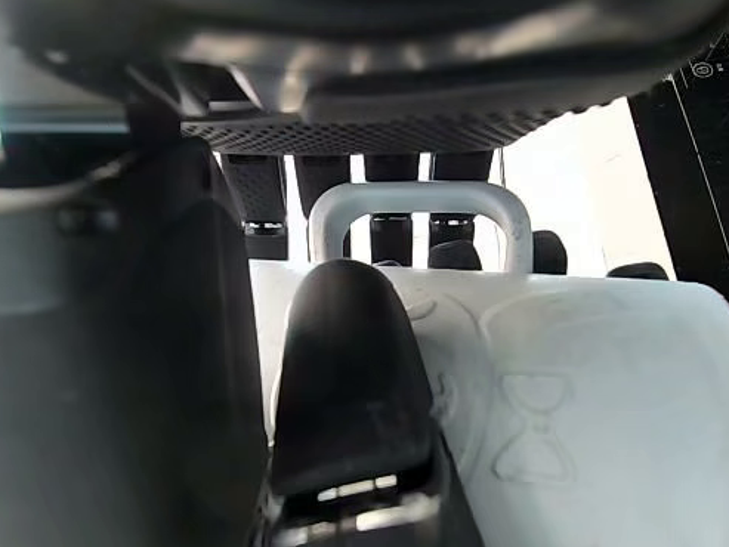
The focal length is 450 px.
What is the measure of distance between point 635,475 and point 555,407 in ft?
0.047

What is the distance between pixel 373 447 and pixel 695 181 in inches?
13.95

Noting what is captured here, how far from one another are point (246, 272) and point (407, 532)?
4.7 cm

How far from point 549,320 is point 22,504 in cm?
7.8

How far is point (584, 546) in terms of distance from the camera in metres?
0.064

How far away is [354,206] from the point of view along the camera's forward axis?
0.111 meters

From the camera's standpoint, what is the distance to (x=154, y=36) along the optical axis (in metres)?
0.046

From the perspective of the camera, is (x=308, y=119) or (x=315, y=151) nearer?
(x=308, y=119)

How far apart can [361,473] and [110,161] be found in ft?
0.167

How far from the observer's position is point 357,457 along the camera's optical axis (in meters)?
0.064

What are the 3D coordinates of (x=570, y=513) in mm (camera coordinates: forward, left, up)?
(66, -31, -36)

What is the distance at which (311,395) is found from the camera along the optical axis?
0.060m

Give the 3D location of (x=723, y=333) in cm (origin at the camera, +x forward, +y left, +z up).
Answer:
(7.6, -6.3, -1.0)

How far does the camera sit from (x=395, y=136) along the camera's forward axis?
0.075 meters

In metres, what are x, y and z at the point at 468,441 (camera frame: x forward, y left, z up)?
(0.086, -0.020, -0.033)

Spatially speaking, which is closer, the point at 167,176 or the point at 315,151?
the point at 167,176

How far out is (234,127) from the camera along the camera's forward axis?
68 millimetres

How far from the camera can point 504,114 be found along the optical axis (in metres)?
0.063

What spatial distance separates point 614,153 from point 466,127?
0.288 m

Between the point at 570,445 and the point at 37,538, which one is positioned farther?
the point at 570,445

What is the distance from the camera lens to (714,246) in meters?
0.295
